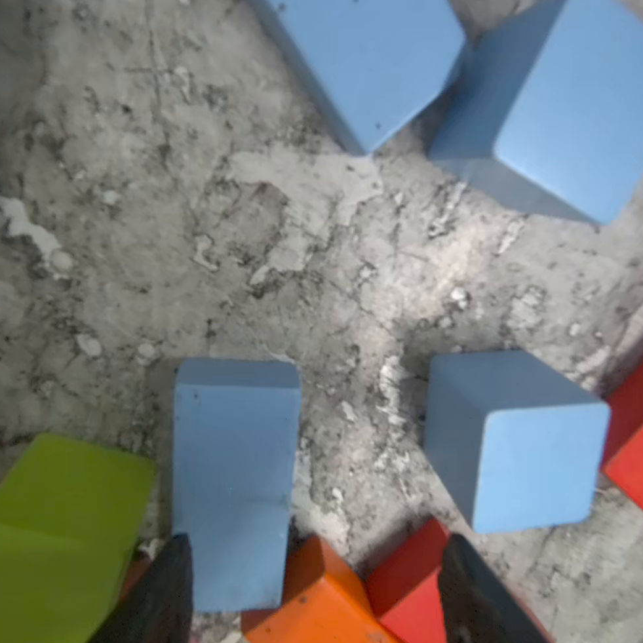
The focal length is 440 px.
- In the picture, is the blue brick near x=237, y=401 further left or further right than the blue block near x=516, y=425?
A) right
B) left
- B)
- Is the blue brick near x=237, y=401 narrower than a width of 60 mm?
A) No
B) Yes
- B)
